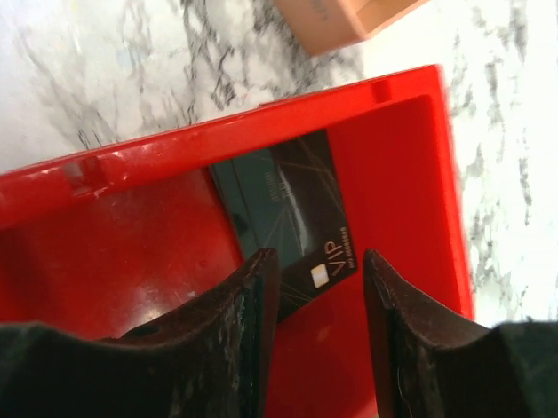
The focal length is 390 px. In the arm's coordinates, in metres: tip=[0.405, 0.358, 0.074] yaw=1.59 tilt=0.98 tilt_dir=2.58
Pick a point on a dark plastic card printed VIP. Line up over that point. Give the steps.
Dark plastic card printed VIP: at (277, 187)
Going straight down, the gripper lands at: (264, 240)
Gap right in the picture ~ 0.007 m
Gap up in the picture ~ 0.025 m
Picture right, in the arm's axes = (cos(yaw), sin(yaw)) = (cos(1.59), sin(1.59)) = (-0.019, 1.000)
Picture up, in the arm's axes = (-sin(yaw), cos(yaw)) = (-1.000, -0.019)
Move = gap right * picture right + gap up * picture up = 0.007 * (-0.019, 1.000) + 0.025 * (-1.000, -0.019) = (-0.025, 0.007) m
Goal = tip + move = (0.405, 0.358) + (-0.025, 0.007) = (0.380, 0.365) m
Length of the move = sqrt((-0.025)**2 + 0.007**2) = 0.026 m
Lined up already (within 0.02 m)? 0.026 >= 0.02, so no
